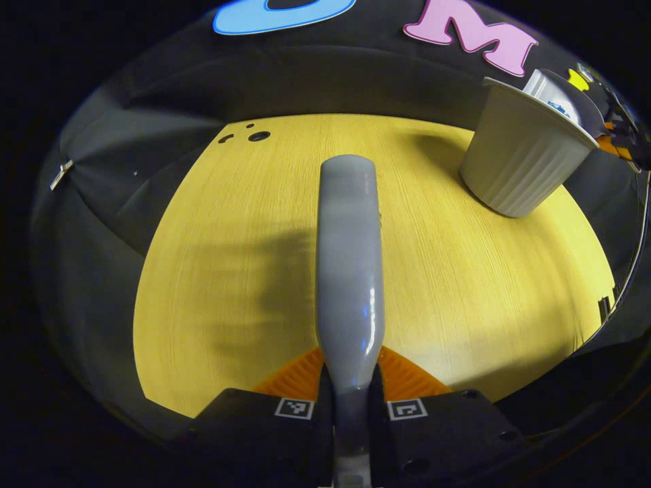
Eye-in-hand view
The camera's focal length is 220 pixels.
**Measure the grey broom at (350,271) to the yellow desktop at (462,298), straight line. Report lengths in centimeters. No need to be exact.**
20

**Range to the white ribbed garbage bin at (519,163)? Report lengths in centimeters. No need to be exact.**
19

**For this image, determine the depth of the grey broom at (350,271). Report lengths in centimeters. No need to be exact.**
11

